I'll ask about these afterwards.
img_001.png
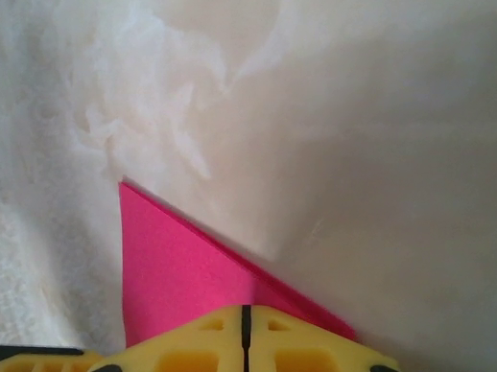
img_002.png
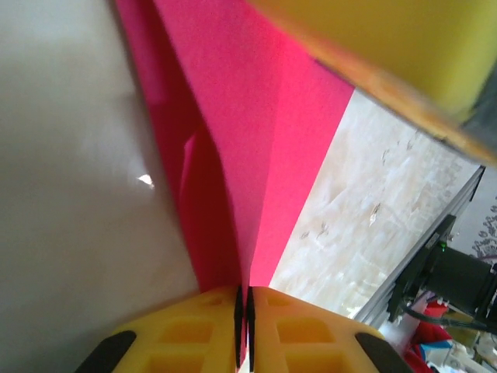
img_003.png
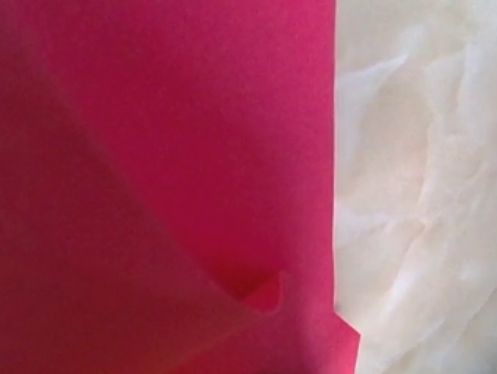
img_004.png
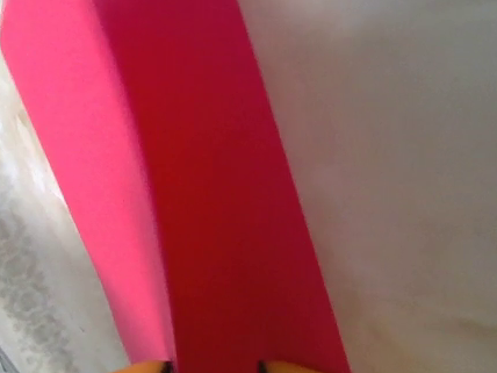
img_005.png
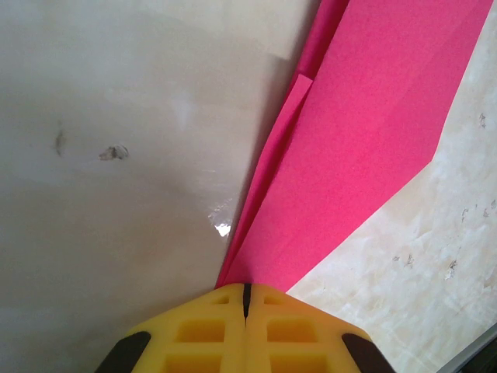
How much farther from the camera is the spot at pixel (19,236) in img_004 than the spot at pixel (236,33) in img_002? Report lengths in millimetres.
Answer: 175
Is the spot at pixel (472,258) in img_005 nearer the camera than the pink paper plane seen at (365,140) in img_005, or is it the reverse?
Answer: pink paper plane seen at (365,140) in img_005
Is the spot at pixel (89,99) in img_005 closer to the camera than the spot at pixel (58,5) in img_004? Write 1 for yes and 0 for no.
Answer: 1
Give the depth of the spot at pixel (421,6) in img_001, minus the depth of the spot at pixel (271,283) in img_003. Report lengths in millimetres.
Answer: -30
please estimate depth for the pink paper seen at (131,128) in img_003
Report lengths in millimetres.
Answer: 68
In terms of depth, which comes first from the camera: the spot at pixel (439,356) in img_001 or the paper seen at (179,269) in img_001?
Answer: spot at pixel (439,356) in img_001
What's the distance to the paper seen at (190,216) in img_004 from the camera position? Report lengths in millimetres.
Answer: 78
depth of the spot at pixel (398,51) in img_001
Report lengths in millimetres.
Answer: 61
